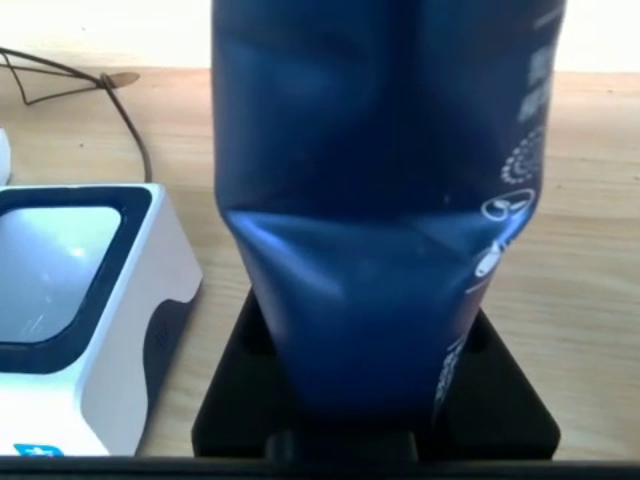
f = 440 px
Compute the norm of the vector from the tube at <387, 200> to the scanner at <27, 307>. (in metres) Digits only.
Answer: 0.167
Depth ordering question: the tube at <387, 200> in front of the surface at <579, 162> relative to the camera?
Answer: yes
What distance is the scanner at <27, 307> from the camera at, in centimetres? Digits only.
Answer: 16.5
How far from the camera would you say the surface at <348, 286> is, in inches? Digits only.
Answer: 2.1
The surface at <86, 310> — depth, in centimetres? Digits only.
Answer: 15.8
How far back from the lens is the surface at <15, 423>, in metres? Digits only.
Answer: 0.144
